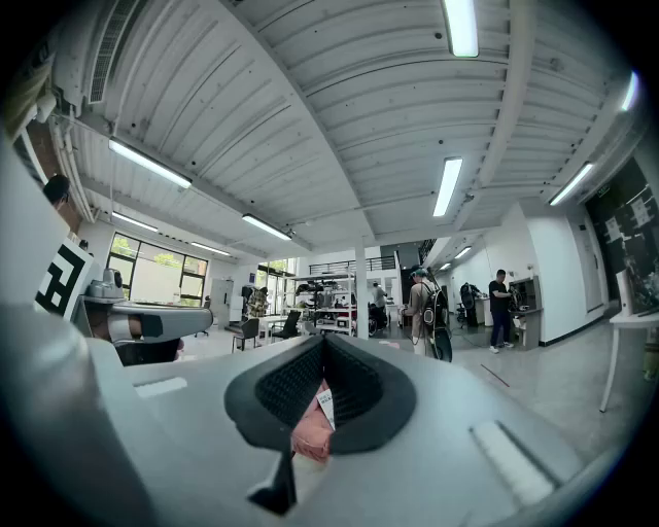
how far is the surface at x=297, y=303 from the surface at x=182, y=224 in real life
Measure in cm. 351.0
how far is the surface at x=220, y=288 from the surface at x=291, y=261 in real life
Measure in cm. 270.6
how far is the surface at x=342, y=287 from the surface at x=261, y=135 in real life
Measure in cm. 311.0
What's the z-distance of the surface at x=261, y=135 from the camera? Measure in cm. 135.9
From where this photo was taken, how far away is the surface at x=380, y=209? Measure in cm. 280.1
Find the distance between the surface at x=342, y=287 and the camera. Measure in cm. 349.2
